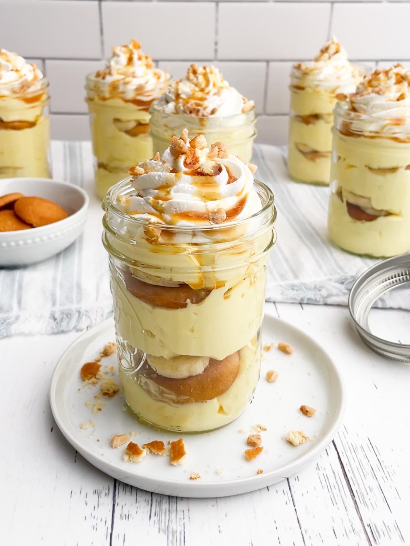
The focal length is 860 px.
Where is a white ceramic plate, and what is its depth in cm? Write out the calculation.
Position in the image: (214, 446)
Opposite edges: (59, 426), (341, 413)
Apparent span = √((341 − 59)² + (426 − 413)²) = 282 px
Physical span ≈ 14.7 cm
Depth = focal length × physical span ÷ apparent span = 860 × 14.7 ÷ 282 = 44.8 cm
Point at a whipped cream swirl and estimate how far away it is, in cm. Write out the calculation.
Position in the image: (192, 186)
Opposite edges: (119, 197), (253, 183)
Apparent span = √((253 − 119)² + (197 − 183)²) = 135 px
Physical span ≈ 6.5 cm
Depth = focal length × physical span ÷ apparent span = 860 × 6.5 ÷ 135 = 41.4 cm
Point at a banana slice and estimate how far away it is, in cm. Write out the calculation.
Position in the image: (178, 365)
Opposite edges: (149, 364), (206, 365)
Apparent span = √((206 − 149)² + (365 − 364)²) = 57 px
Physical span ≈ 2.8 cm
Depth = focal length × physical span ÷ apparent span = 860 × 2.8 ÷ 57 = 42.2 cm
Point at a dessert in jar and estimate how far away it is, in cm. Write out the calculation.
Position in the image: (188, 284)
Opposite edges: (186, 131), (186, 431)
Apparent span = 431 − 131 = 300 px
Physical span ≈ 14.6 cm
Depth = focal length × physical span ÷ apparent span = 860 × 14.6 ÷ 300 = 41.9 cm
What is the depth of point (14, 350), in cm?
53.1
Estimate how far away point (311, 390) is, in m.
0.475
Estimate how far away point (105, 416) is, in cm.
45.6
